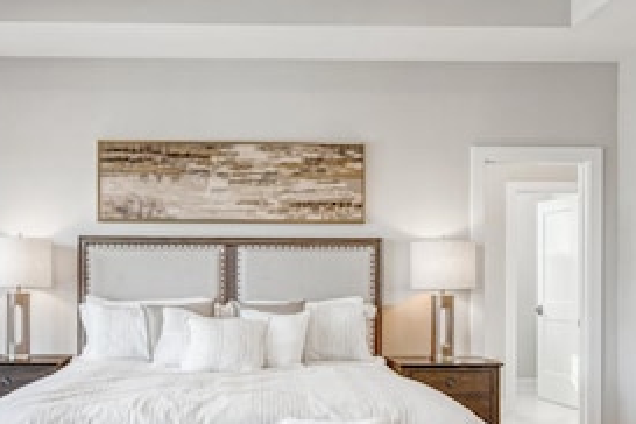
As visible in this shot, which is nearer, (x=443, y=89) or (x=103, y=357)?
(x=103, y=357)

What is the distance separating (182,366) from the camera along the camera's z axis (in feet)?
12.2

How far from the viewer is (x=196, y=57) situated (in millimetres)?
4867

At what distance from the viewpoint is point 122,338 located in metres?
4.15

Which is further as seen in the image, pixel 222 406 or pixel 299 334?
pixel 299 334

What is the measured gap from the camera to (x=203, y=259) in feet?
15.6

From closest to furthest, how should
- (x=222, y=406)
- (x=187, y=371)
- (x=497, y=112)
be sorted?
(x=222, y=406) → (x=187, y=371) → (x=497, y=112)

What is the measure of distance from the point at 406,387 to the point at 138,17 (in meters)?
2.61

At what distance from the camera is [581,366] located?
16.8 feet

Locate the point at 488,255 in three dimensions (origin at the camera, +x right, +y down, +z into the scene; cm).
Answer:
(118, 33, 525)

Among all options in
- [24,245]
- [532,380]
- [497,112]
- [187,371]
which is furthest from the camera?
[532,380]

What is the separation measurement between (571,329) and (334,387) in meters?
5.07

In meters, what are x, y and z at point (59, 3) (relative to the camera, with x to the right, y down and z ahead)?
(-1.51, -1.19, 4.17)

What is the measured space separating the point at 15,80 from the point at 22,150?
1.54 feet

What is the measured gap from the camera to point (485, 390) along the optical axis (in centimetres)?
446

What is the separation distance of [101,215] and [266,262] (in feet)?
3.82

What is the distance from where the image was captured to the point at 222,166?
4881 millimetres

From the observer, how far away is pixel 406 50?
485 centimetres

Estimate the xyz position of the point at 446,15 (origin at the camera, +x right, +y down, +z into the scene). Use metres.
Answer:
(0.72, -1.13, 4.46)

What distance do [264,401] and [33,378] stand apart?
2059mm

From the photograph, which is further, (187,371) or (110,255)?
(110,255)

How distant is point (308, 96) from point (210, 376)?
229 centimetres

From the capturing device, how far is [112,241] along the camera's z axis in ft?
15.5
